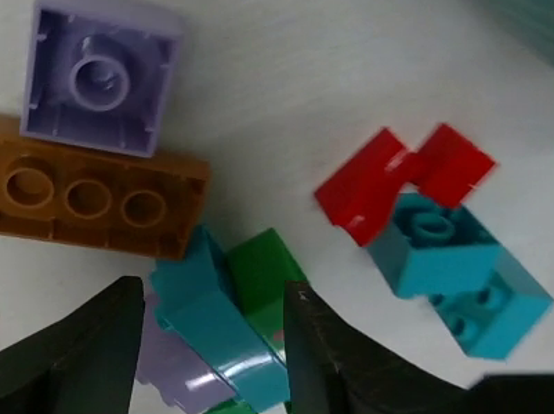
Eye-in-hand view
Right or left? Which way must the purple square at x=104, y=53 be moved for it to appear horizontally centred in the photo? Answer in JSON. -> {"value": "right"}
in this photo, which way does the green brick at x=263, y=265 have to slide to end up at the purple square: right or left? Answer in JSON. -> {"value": "left"}
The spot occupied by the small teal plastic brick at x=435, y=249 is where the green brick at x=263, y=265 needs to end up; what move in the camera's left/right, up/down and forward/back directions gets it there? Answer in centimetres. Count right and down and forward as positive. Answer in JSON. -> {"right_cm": 5.2, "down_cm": -0.6, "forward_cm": -1.2}
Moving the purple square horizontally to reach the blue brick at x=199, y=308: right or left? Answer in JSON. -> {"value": "right"}
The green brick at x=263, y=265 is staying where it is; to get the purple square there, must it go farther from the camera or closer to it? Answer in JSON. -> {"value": "farther"}
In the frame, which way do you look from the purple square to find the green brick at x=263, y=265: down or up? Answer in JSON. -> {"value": "down"}
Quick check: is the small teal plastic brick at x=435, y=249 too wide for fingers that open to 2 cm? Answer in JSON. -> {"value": true}
